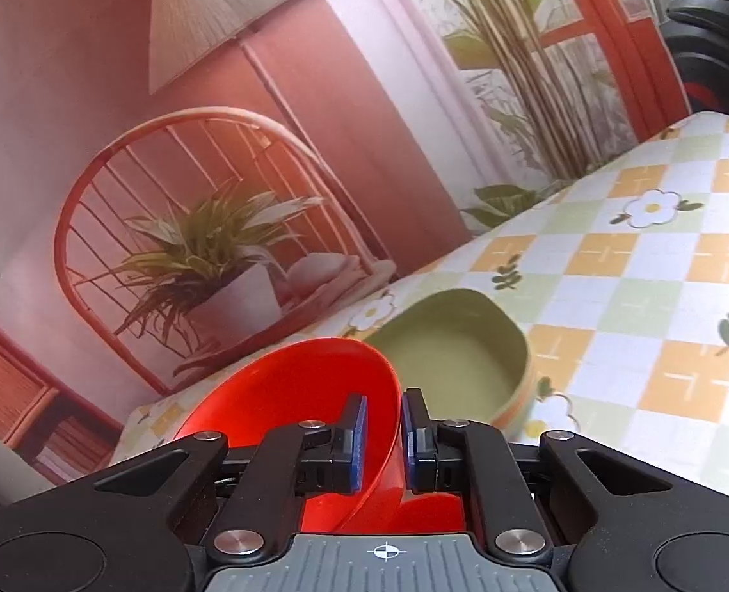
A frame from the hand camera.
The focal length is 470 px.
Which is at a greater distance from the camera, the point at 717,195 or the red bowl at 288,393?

Probably the point at 717,195.

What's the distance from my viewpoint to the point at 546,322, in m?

That's 0.363 m.

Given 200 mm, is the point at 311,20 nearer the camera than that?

No

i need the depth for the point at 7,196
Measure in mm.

Estimated at 499 mm.

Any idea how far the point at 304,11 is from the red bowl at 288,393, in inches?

About 17.9 in, straight-line.

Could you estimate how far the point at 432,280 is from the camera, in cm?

About 50.7 cm from the camera.

